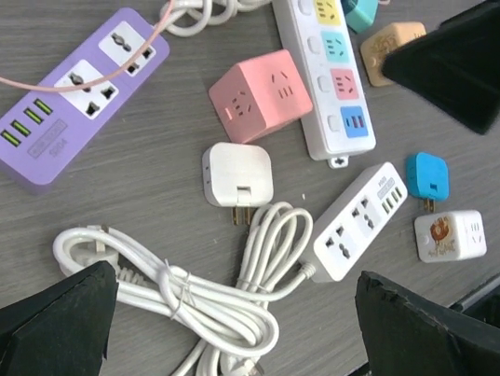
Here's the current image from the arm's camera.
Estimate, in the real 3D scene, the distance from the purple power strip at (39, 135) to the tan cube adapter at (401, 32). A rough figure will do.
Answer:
Approximately 16 inches.
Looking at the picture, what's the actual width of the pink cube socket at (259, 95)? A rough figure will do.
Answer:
The pink cube socket at (259, 95): about 3 inches.
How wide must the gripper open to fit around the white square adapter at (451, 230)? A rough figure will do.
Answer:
Around 3 inches across.
